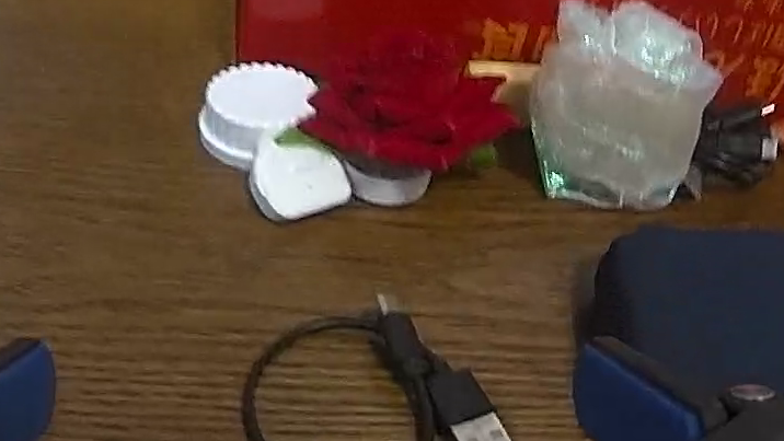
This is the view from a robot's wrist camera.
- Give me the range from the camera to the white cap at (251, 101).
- Roughly 257mm.
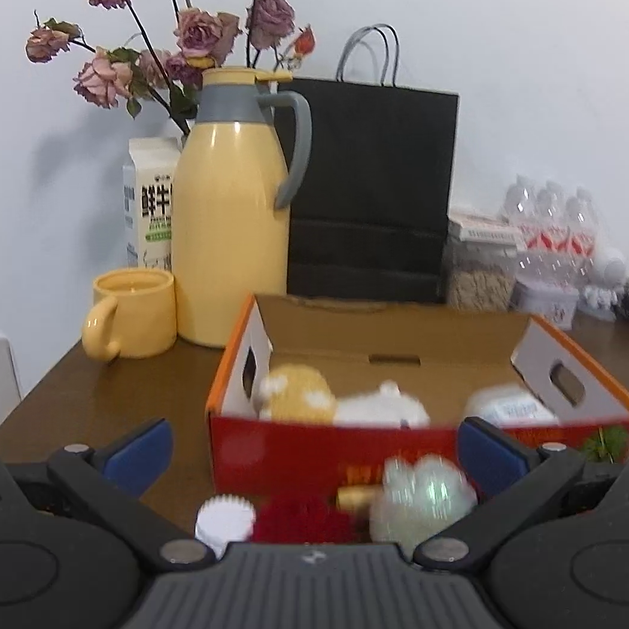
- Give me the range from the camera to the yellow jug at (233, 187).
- Roughly 447mm.
